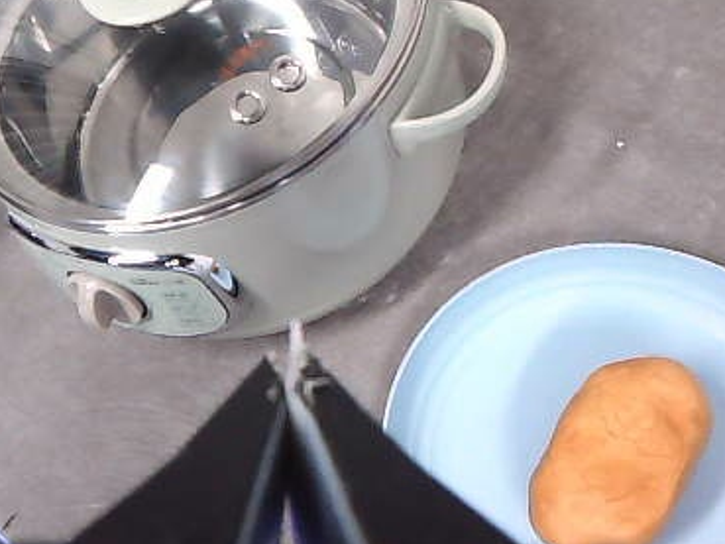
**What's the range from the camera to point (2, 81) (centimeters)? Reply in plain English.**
The depth of point (2, 81) is 42.4 cm.

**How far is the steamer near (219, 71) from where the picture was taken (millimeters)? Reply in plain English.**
The steamer near (219, 71) appears at a camera distance of 515 mm.

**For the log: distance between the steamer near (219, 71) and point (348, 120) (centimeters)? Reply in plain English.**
The direct distance between the steamer near (219, 71) and point (348, 120) works out to 18.3 cm.

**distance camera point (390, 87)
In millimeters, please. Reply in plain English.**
Point (390, 87) has a depth from the camera of 364 mm.

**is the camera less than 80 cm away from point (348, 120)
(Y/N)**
Y

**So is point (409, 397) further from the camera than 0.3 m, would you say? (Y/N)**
Y

